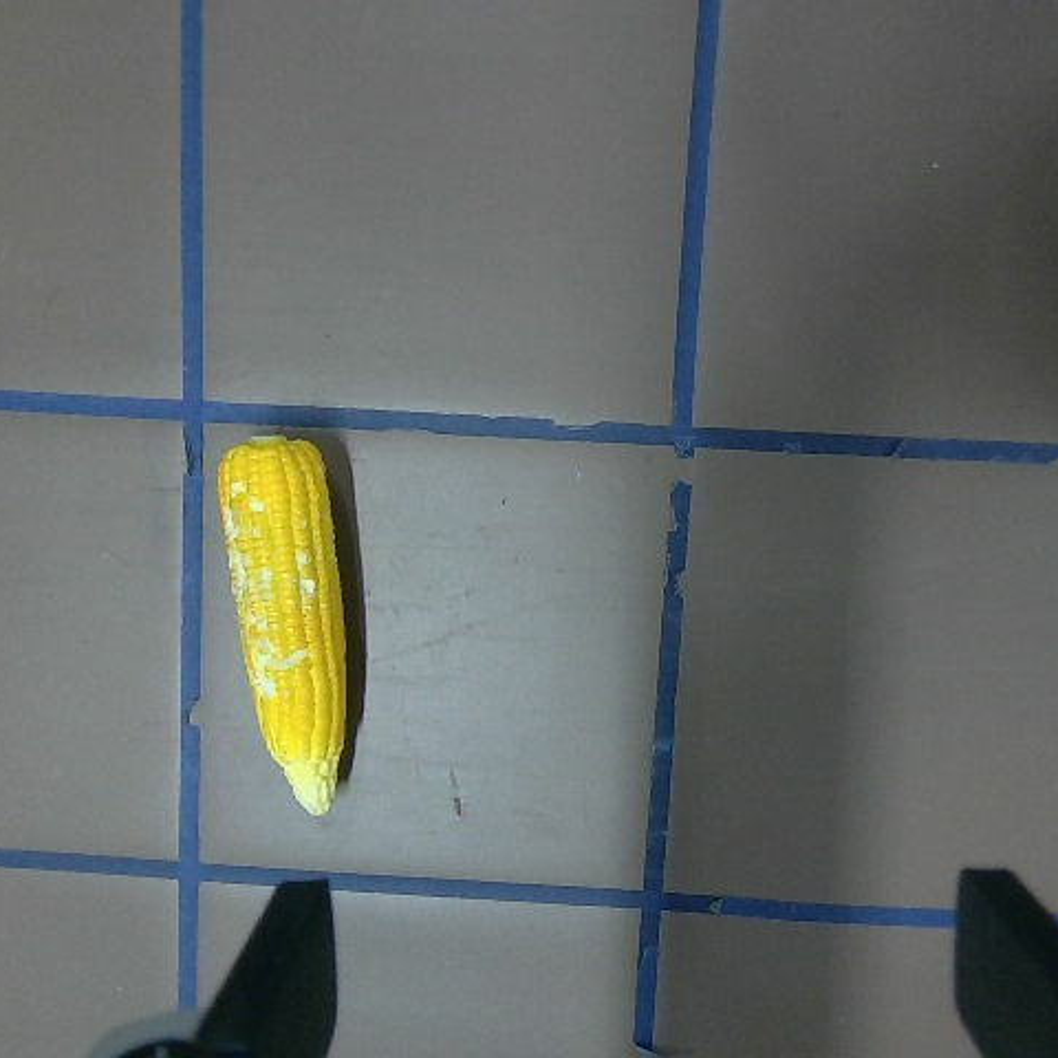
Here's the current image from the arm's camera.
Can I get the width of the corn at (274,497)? Approximately 0.045 metres
